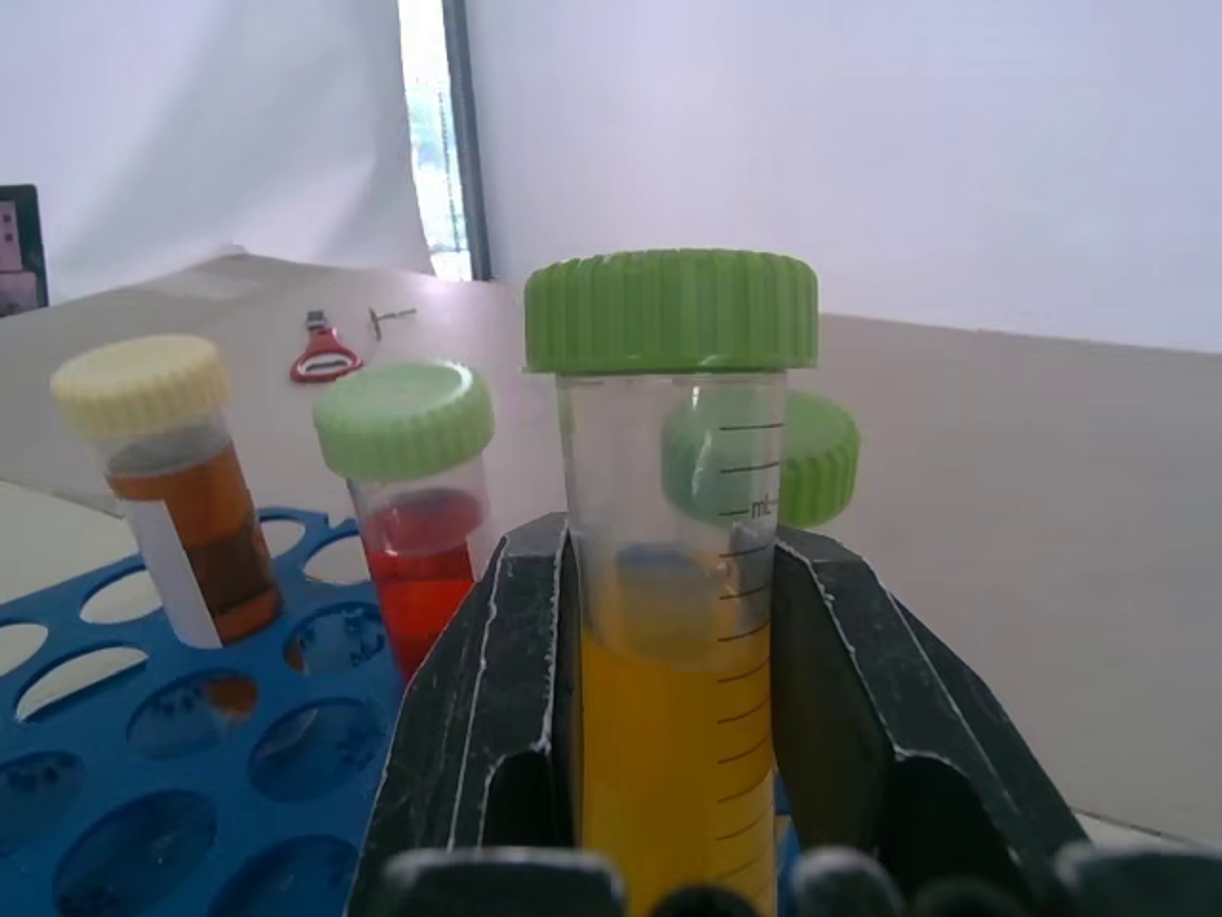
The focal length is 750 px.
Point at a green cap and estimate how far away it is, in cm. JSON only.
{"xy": [405, 421], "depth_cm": 14.5}
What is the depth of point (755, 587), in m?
0.084
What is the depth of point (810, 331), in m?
0.081
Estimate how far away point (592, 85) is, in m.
0.837
